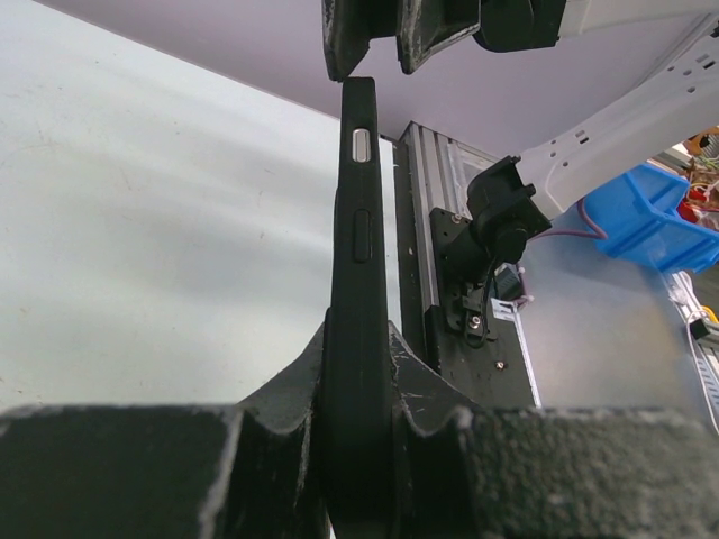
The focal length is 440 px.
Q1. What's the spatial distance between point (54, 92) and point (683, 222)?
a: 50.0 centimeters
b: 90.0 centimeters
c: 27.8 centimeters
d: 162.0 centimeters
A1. b

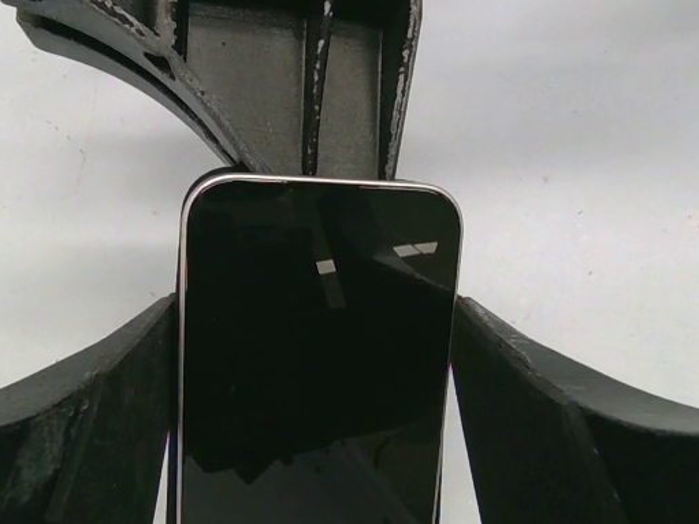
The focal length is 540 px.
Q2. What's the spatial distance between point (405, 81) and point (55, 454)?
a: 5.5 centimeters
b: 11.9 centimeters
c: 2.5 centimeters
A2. b

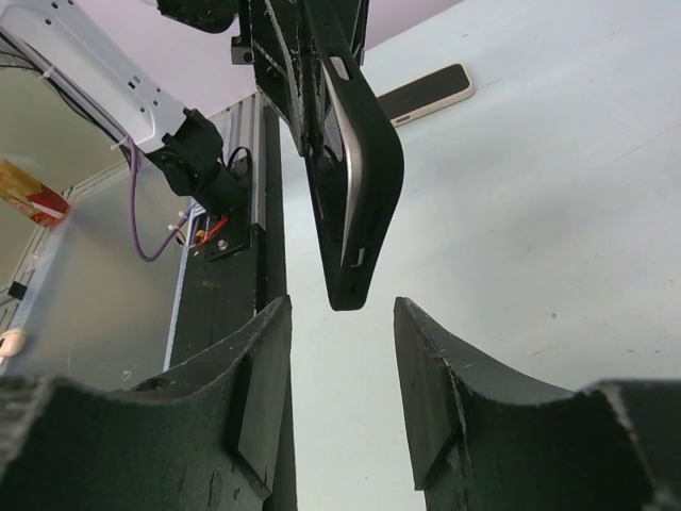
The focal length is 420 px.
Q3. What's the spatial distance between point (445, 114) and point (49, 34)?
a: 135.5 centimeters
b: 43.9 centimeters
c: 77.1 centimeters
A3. b

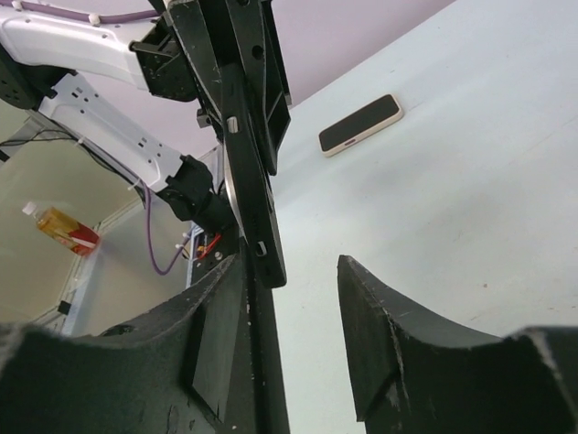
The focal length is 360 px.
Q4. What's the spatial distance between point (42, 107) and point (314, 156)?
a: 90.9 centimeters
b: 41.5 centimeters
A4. b

